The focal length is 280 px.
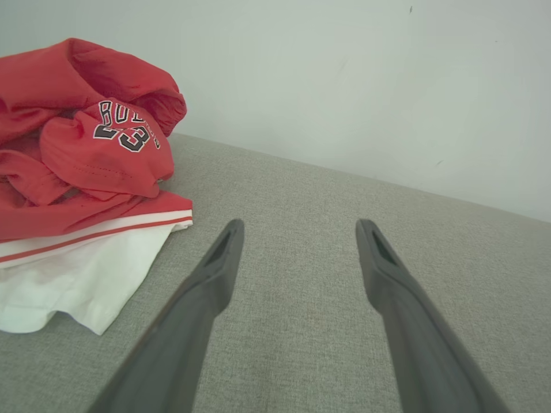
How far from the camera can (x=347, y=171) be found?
600 millimetres

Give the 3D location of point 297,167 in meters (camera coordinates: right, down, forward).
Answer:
(0.031, -0.055, 0.401)

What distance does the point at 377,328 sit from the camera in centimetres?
21.7

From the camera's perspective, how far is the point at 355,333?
0.21 meters

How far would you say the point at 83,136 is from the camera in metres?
0.21

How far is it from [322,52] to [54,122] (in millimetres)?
409

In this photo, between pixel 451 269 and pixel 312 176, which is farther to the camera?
pixel 312 176

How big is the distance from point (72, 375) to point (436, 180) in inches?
25.45

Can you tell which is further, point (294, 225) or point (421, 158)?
point (421, 158)

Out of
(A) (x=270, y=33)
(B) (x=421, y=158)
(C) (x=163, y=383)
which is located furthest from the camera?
(B) (x=421, y=158)

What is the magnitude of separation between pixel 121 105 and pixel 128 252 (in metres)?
0.12

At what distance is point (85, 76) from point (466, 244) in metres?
0.42

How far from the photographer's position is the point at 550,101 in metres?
0.47

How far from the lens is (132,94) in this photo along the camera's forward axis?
0.27 metres

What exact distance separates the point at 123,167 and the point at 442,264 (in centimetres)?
30.7

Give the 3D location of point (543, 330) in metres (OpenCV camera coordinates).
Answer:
(0.250, 0.117, 0.241)

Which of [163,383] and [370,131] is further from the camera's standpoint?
[370,131]

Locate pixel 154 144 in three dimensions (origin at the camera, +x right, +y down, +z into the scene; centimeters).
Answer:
(-10.0, -5.1, 24.0)

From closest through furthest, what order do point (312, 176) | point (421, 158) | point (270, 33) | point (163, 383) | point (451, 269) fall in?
point (163, 383), point (451, 269), point (312, 176), point (270, 33), point (421, 158)

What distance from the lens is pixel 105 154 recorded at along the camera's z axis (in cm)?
20.4

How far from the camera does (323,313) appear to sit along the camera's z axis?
22.1cm

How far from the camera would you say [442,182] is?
1.935 ft

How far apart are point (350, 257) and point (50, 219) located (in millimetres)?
235
